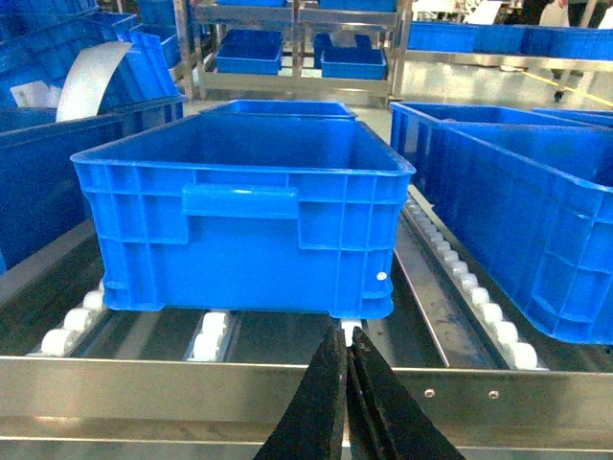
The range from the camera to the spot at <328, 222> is 368 millimeters.
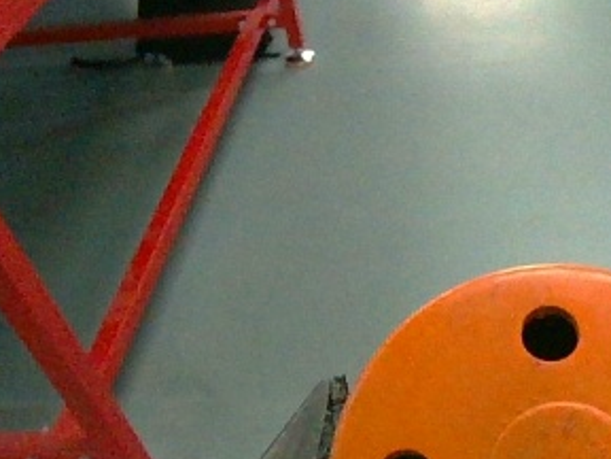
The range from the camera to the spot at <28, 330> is 1076 millimeters.
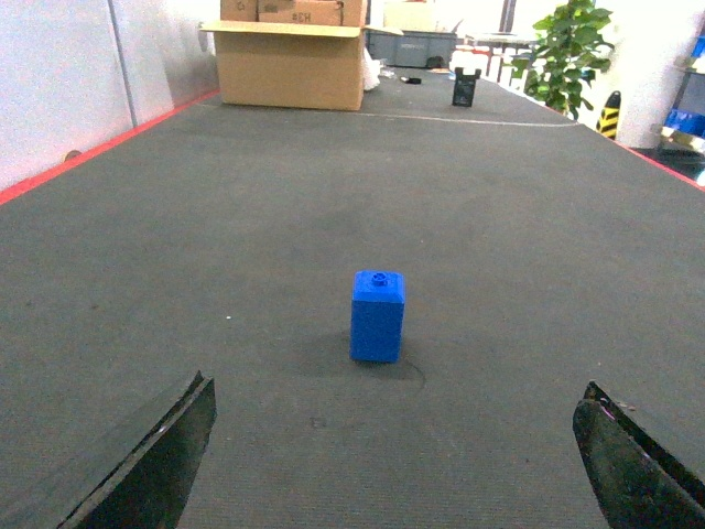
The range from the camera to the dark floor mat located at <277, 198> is 759 millimeters.
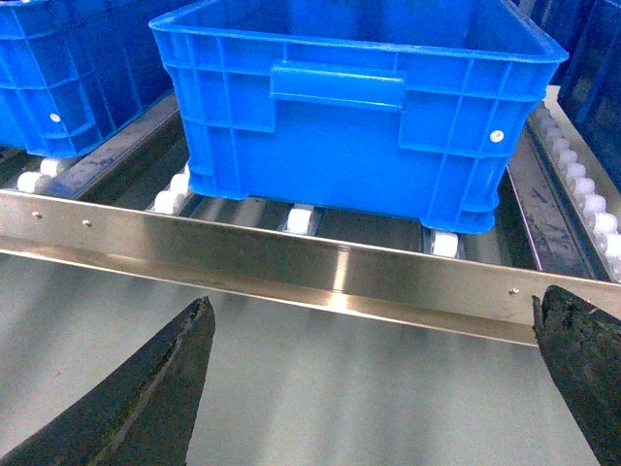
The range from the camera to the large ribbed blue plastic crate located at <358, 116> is 315 millimeters.
